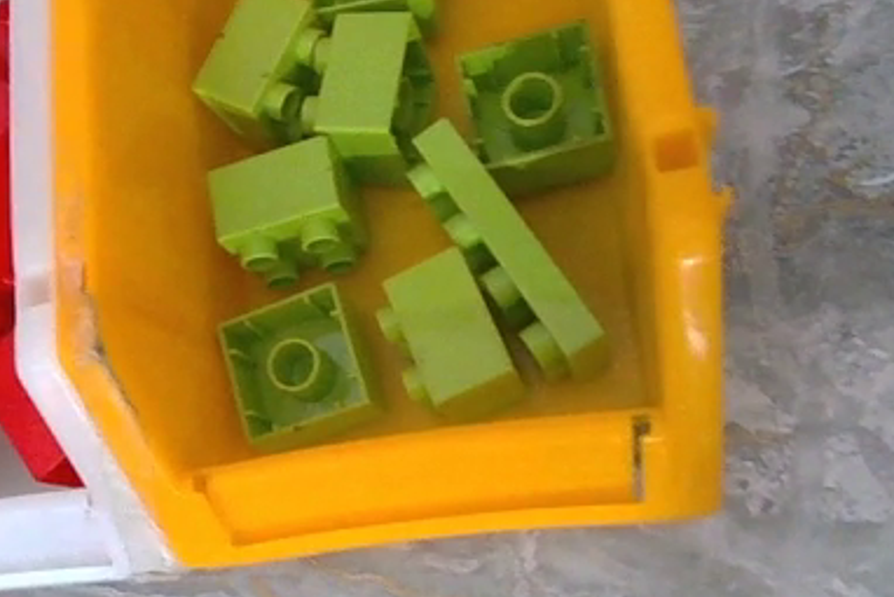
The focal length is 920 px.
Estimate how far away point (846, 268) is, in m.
0.209
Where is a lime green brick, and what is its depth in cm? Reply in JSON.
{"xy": [523, 282], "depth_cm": 19.7}
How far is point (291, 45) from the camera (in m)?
0.227
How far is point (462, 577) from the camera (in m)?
0.225
